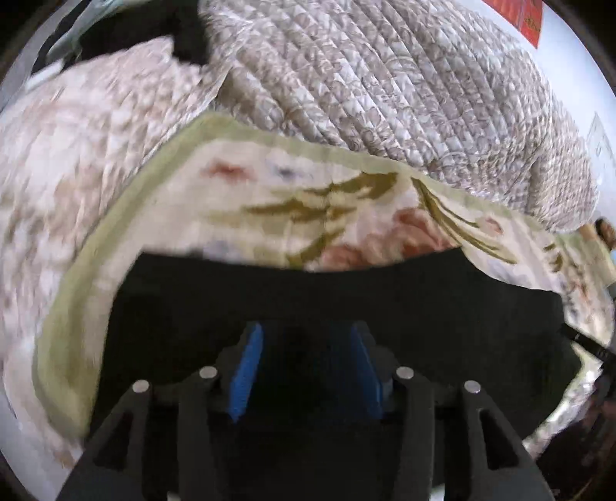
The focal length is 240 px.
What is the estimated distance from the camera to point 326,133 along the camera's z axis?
40.3cm

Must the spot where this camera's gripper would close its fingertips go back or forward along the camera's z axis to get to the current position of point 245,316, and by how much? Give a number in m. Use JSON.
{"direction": "forward", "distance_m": 0.021}

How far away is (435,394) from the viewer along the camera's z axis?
6.5 cm

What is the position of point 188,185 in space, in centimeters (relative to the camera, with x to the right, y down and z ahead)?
(-12.5, -8.4, 22.3)

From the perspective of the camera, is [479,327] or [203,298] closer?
[203,298]

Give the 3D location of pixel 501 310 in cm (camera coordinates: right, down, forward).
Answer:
(23.6, 5.5, 20.7)

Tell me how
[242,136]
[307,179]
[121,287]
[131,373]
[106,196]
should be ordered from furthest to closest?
[242,136] → [307,179] → [106,196] → [121,287] → [131,373]

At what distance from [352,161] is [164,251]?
330 mm

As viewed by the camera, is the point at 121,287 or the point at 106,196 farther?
the point at 106,196

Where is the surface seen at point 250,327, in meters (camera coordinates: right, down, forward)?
(-0.027, 0.031, 0.113)

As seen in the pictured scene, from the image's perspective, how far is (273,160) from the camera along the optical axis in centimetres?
31.5

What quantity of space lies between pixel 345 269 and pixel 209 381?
6.86 inches

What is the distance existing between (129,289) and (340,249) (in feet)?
0.643

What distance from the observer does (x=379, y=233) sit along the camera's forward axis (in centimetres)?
26.4

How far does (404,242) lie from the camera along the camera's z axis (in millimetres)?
253

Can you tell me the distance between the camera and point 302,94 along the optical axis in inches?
13.85

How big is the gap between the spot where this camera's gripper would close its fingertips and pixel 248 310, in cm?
4.6

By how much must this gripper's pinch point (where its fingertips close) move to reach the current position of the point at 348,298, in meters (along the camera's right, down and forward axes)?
(0.034, -0.008, 0.052)

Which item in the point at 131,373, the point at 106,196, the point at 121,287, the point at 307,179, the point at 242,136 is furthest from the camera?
the point at 242,136

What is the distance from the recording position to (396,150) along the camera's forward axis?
16.57 inches

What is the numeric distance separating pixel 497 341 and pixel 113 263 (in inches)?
14.63

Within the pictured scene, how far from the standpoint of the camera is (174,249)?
0.577 feet

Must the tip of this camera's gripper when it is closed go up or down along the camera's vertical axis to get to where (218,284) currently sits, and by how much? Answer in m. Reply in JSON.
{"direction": "up", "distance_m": 0.020}

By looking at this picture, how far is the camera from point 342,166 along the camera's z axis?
35.6 centimetres

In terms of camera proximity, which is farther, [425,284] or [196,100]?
[196,100]

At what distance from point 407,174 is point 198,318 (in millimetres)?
385

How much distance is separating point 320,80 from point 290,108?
3.17 inches
